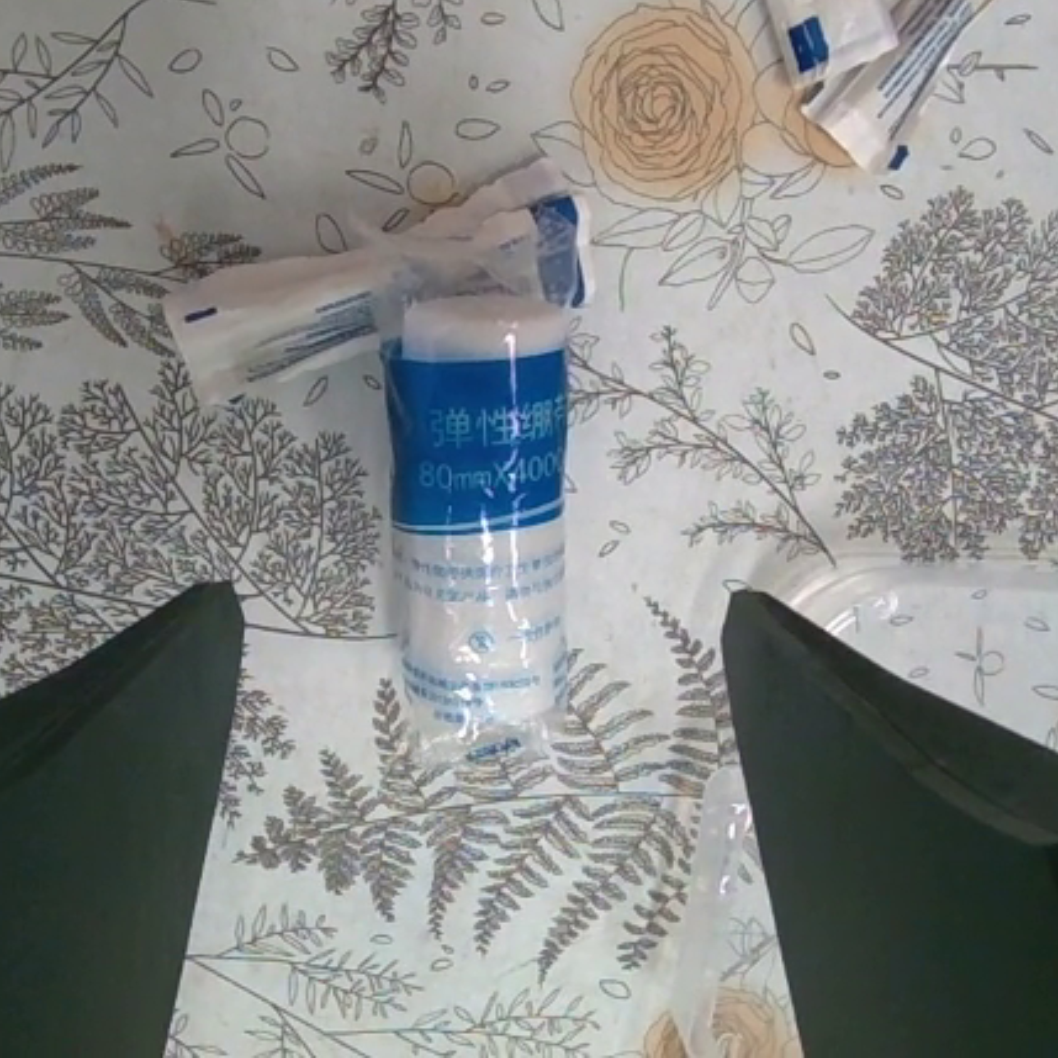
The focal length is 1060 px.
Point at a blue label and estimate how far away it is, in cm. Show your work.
Location: (477, 410)
Opposite edges: (393, 438), (563, 438)
Size in pixels = 563 - 393 = 170 px
Real size ≈ 3.2 cm
Distance from the camera = focal length * real size / size in pixels = 1060 * 3.2 / 170 = 20.0 cm
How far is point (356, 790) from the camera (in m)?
0.243
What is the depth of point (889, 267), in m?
0.236
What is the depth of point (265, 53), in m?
0.203
